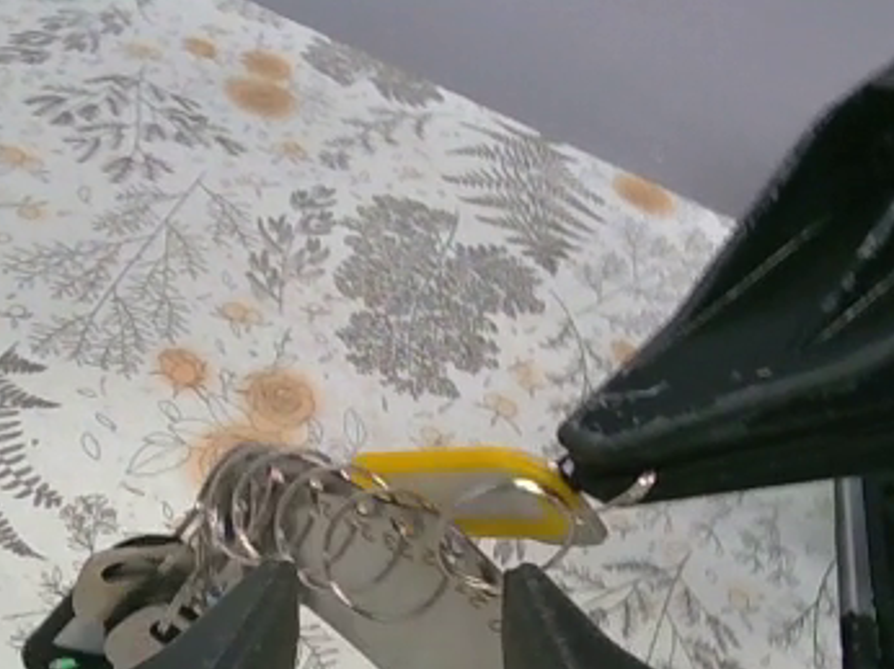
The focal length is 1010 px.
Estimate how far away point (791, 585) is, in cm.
40.9
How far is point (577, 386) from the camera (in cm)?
45.7
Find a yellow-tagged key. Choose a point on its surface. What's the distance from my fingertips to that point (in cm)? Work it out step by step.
Where the fingertips would meet: at (394, 580), depth ≈ 14.9 cm
Yellow-tagged key: at (497, 492), depth ≈ 16.0 cm
Forward = object depth − fingertip depth = 16.0 − 14.9 = 1.1 cm
Right of the fingertips ≈ 1.6 cm
Down from the fingertips ≈ -1.3 cm
Distance = √(forward² + right² + down²) = √(1.1² + 1.6² + (-1.3)²) = 2.3 cm
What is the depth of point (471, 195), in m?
0.549
